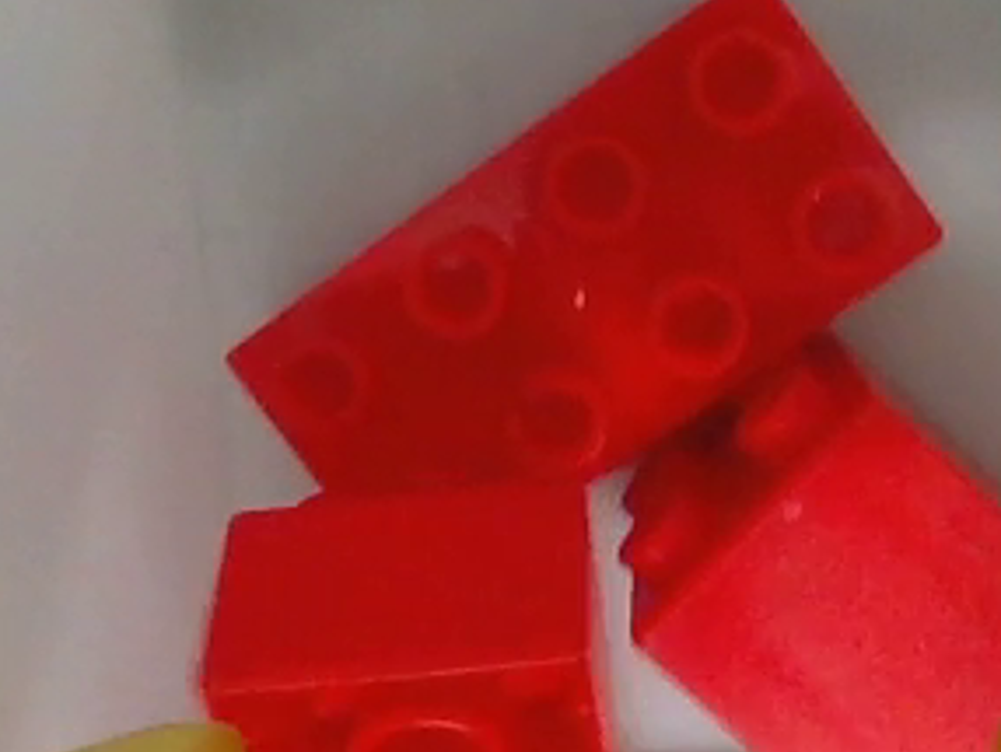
In the camera image, which way should you move to go from the red lego at pixel (705,204) toward the red rectangular plastic brick at pixel (404,722), right or left?
a: right b: left
b
For a person standing where the camera is and facing the same way, which hand, right or left, is nearer to the red lego at pixel (705,204)?
a: left b: right
b
